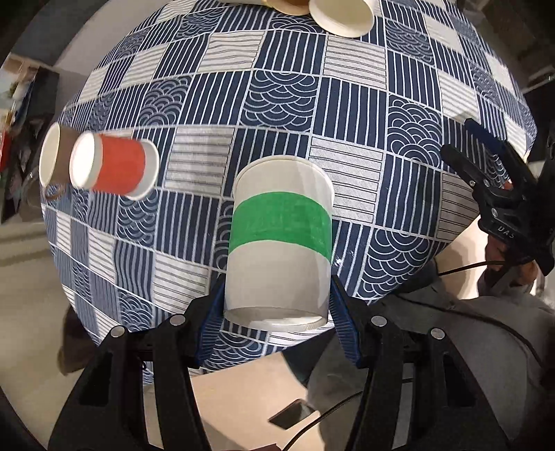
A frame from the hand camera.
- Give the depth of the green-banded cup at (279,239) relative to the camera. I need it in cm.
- 9.8 centimeters
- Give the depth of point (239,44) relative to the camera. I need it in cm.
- 18.9 centimeters
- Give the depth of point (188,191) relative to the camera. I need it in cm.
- 21.1 centimeters
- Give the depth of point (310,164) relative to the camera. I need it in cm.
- 12.5 centimeters
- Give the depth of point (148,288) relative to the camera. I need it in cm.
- 22.8 centimeters
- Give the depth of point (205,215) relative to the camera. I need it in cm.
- 21.0 centimeters
